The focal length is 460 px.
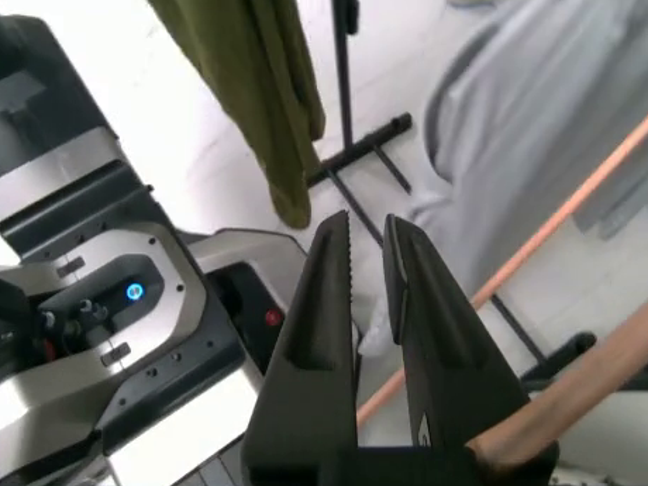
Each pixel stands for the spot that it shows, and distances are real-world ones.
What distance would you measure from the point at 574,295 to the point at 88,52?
5.150 feet

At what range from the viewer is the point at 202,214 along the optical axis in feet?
4.04

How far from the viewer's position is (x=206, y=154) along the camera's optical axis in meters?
1.29

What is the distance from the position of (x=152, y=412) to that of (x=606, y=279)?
1065mm

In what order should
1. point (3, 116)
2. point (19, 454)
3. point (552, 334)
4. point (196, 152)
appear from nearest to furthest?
point (19, 454) → point (3, 116) → point (552, 334) → point (196, 152)

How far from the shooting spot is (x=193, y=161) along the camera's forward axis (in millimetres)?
1288

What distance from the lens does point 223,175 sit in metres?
1.27

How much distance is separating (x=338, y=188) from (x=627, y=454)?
2.934ft

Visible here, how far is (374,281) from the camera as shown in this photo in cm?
112.8

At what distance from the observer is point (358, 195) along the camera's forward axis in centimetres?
120.4

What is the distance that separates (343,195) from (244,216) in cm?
27.0

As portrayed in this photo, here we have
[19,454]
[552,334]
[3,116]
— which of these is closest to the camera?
[19,454]

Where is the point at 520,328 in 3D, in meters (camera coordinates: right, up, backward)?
(0.453, -0.198, -1.043)

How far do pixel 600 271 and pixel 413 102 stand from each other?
651mm

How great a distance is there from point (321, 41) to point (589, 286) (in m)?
1.00

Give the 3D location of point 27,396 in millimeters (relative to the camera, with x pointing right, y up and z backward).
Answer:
(-209, -108, -319)

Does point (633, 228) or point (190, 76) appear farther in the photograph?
point (190, 76)

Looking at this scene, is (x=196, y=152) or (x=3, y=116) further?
(x=196, y=152)

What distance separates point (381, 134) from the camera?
1.22 metres

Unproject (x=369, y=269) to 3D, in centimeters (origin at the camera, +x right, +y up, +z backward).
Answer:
(11.3, -6.6, -113.9)

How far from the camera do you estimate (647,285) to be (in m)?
1.05

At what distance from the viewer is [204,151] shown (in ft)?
4.25
